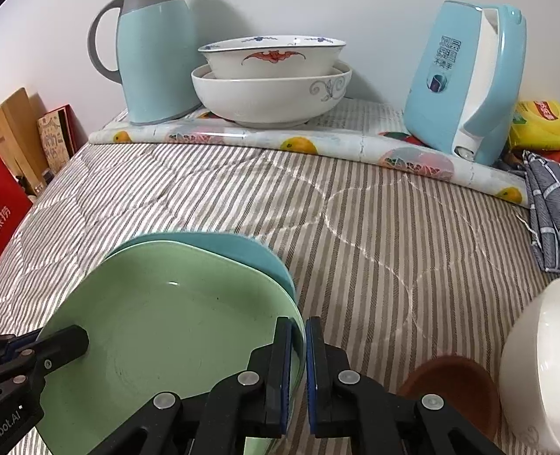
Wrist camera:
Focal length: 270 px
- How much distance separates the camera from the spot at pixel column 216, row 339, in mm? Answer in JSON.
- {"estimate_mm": 134}
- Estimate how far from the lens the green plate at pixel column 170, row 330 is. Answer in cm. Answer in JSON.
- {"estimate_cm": 14.0}
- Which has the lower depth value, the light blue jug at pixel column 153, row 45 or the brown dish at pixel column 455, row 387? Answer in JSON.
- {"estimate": "brown dish"}
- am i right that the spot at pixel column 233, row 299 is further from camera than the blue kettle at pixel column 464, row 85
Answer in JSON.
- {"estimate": false}
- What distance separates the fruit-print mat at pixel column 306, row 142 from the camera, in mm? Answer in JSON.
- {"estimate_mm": 262}
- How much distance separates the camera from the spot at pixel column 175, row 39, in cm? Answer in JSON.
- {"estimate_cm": 28.2}
